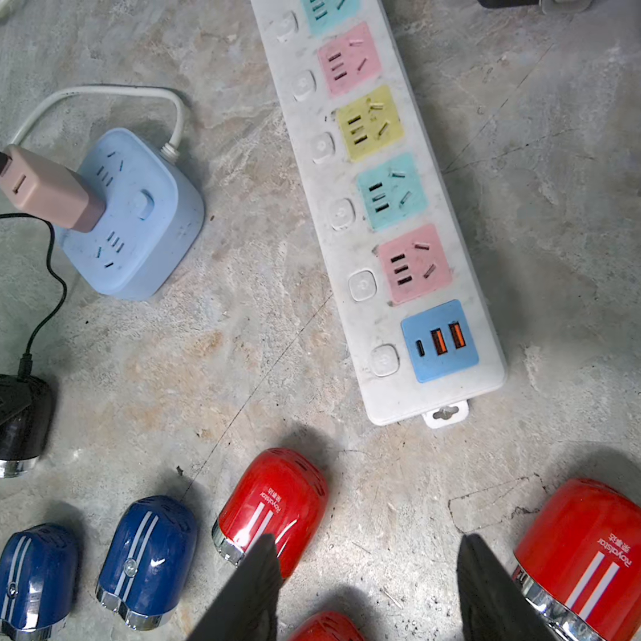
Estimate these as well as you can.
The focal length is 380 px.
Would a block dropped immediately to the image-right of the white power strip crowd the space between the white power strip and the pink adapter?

no

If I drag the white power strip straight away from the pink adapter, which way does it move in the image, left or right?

right

